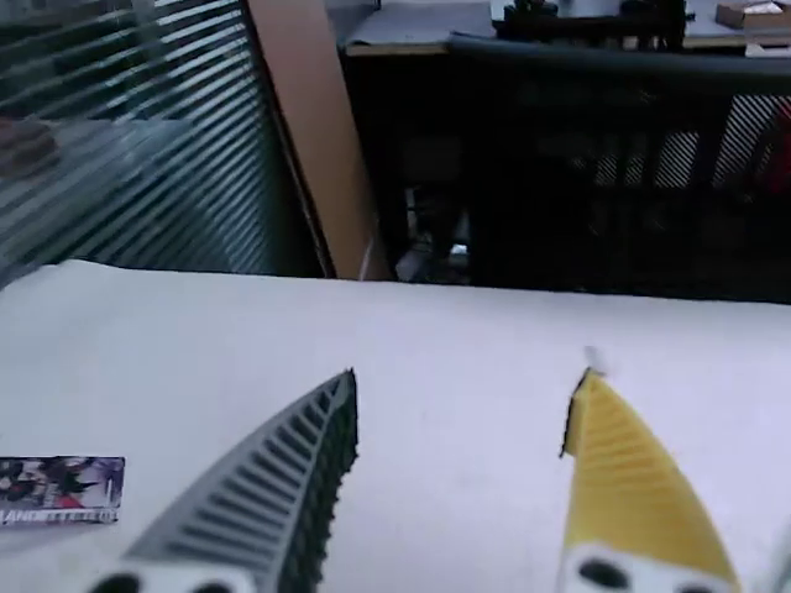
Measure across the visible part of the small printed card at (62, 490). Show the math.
Physical size ~ 4.5 cm
Endpoints: (61, 456), (63, 523)
Apparent size = sqrt((63 - 61)**2 + (523 - 456)**2) = 67 px
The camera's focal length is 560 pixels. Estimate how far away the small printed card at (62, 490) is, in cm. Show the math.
Depth = focal length * physical size / apparent size = 560 * 4.5 / 67 = 37.6 cm
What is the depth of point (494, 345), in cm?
48.3
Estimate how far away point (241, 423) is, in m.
0.425
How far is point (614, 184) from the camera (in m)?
0.574
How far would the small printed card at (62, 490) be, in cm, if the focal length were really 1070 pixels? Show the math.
Depth = focal length * physical size / apparent size = 1070 * 4.5 / 67 = 71.9 cm
